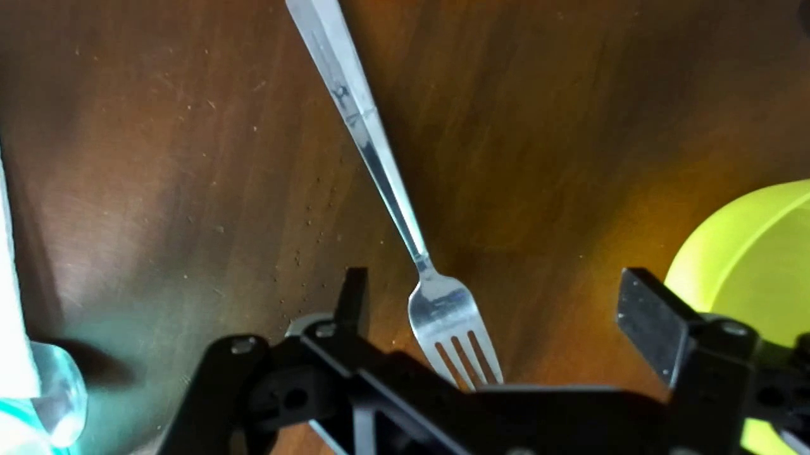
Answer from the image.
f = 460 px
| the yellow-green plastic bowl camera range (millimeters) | 195 |
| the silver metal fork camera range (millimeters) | 200 |
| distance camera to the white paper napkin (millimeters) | 203 |
